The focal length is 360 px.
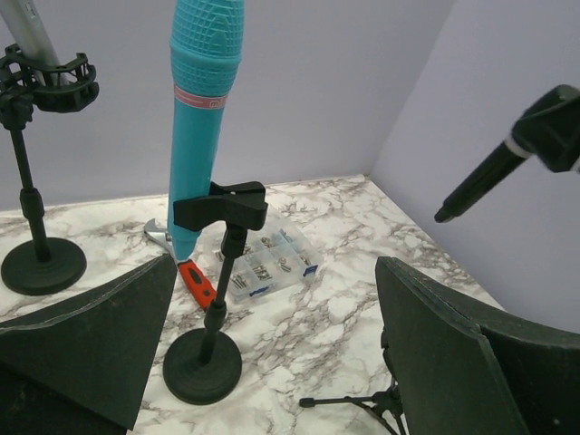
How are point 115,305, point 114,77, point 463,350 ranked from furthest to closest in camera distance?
1. point 114,77
2. point 115,305
3. point 463,350

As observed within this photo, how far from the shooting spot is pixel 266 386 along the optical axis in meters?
0.512

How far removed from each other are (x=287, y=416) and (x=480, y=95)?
784mm

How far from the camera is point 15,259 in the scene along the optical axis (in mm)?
528

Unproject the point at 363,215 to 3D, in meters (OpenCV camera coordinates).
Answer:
(0.186, -0.017, 0.924)

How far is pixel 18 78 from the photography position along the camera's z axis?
1.329 ft

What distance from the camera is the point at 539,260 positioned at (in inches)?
30.11

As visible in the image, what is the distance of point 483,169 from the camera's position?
16.79 inches

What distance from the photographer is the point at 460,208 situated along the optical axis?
0.473 m

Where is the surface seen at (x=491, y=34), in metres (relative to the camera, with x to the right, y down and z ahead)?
(0.440, -0.413, 0.774)

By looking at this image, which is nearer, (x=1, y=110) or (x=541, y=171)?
(x=1, y=110)

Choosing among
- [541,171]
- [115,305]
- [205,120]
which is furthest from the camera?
[541,171]

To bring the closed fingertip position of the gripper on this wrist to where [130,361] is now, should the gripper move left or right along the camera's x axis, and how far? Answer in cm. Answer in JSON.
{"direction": "left", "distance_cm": 4.2}

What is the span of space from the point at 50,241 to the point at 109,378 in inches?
23.14

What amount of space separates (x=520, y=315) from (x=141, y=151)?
0.900 meters

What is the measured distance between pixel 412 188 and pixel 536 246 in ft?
1.114

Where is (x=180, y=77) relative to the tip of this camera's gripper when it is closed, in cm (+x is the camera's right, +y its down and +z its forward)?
(-6.6, -11.3, 8.1)

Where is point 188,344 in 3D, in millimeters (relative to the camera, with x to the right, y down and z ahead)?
(-150, 176, 507)

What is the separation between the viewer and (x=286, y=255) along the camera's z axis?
0.716 meters

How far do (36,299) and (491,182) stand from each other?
63.9 cm

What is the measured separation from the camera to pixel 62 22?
48.9 centimetres

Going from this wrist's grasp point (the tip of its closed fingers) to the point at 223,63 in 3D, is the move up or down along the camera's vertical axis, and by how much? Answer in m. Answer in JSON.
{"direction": "up", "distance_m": 0.118}

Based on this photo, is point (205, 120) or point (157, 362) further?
point (157, 362)

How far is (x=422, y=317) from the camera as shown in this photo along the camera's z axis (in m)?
0.098

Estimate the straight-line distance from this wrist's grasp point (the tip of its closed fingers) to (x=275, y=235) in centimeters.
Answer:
60.5

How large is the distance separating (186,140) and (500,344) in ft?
0.800

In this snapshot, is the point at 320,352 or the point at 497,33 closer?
the point at 320,352
